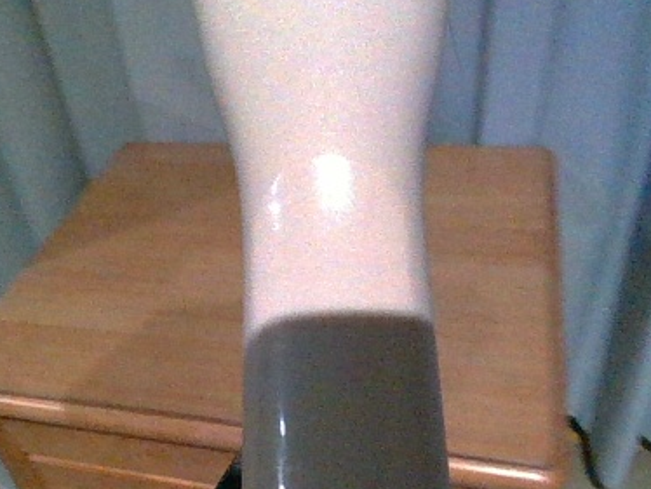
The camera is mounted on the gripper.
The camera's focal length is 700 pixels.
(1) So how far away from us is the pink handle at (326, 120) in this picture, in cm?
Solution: 9.1cm.
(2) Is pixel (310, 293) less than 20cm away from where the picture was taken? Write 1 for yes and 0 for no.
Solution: 1
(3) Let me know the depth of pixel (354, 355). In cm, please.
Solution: 7.8cm.
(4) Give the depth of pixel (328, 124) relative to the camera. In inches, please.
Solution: 3.6in.
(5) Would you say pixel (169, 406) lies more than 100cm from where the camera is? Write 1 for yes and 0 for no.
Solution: 0
